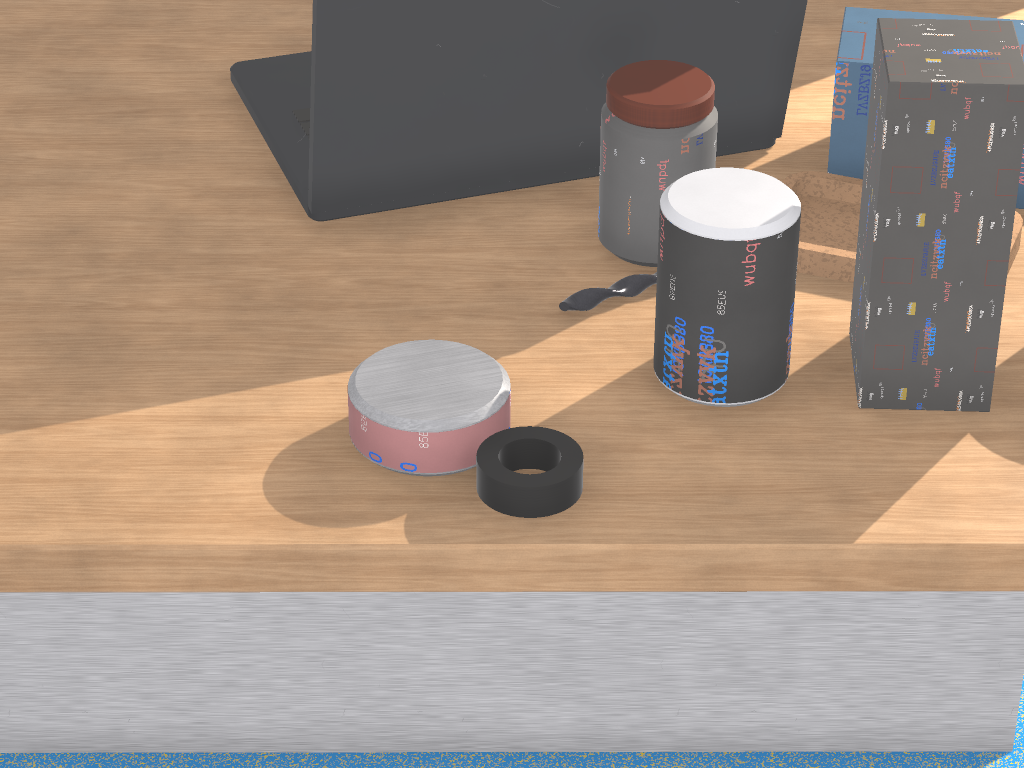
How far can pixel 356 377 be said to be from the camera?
1.332 metres

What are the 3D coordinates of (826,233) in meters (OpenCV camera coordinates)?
(0.188, -0.090, 1.525)

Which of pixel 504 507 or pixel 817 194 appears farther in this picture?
pixel 817 194

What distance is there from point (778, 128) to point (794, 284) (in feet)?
0.907

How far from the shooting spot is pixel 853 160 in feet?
5.111

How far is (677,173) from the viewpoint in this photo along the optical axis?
1458 mm

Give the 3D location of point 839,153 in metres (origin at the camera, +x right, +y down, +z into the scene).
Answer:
(0.199, -0.140, 1.557)

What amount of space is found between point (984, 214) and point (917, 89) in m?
0.080

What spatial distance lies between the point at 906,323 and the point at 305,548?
1.107 feet

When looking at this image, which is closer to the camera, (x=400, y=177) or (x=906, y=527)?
(x=906, y=527)

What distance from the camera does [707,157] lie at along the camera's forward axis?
146.6 centimetres

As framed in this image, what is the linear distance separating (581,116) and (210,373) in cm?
29.9

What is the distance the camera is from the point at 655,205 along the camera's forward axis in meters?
1.468

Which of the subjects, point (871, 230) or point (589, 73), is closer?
point (871, 230)

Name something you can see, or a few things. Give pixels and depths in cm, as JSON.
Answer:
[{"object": "jar", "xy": [650, 149], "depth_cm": 144.8}]

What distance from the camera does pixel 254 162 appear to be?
5.261 feet

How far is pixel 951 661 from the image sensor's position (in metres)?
2.199

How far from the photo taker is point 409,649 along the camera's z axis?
7.179 ft
